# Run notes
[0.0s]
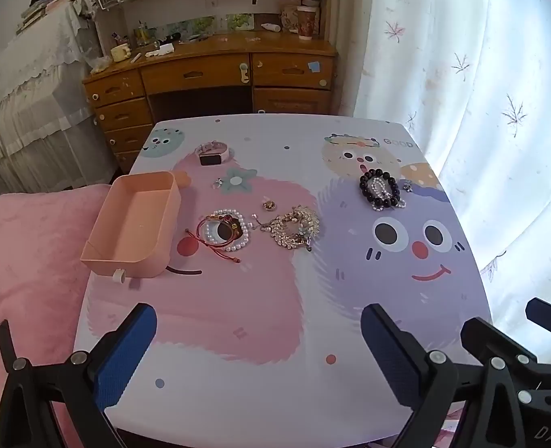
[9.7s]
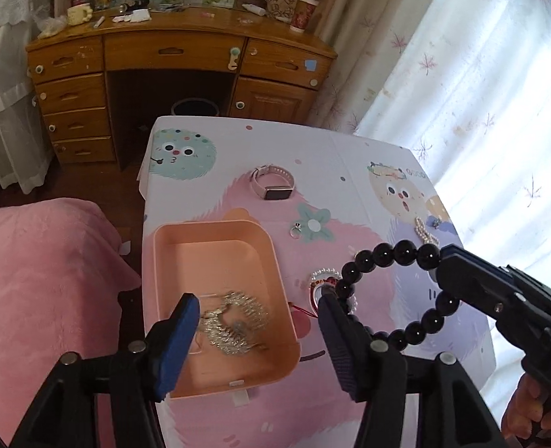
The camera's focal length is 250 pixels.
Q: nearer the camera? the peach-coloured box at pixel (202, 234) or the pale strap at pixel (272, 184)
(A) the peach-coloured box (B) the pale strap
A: A
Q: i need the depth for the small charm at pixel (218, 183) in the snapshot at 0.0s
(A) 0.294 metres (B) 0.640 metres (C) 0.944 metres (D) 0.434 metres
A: D
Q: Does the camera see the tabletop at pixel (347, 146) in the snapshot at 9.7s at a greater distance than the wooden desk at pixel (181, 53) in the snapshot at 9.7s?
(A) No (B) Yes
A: A
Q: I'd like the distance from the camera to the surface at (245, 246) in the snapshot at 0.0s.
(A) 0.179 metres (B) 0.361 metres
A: B
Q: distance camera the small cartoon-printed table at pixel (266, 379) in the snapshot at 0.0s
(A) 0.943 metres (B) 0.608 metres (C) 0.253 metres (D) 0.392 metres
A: C
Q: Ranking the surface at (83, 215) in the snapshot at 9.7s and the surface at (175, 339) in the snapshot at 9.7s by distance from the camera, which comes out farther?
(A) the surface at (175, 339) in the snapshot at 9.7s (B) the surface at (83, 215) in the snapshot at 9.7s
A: B
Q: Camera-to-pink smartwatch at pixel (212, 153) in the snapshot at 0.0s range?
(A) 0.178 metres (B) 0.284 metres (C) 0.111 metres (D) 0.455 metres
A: D
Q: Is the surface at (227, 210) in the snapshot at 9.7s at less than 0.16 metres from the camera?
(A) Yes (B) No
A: B
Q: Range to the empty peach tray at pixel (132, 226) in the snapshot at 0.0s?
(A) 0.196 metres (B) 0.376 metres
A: B
